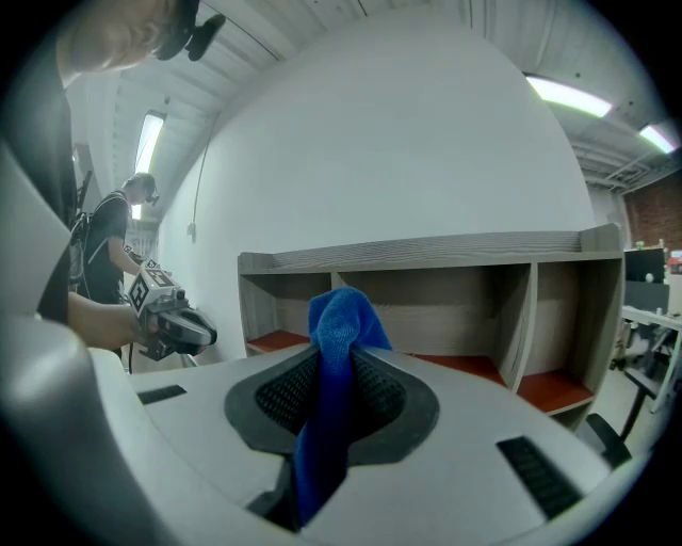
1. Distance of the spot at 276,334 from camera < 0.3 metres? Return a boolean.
false
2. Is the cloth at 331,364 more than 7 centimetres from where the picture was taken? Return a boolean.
true
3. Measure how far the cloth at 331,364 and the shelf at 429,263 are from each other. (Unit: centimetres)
Around 19.2 centimetres.
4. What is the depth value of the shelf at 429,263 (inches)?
It's roughly 8.4 inches from the lens.
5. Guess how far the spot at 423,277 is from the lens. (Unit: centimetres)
I'd estimate 33.1 centimetres.
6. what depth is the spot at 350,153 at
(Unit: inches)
15.9 inches or so.
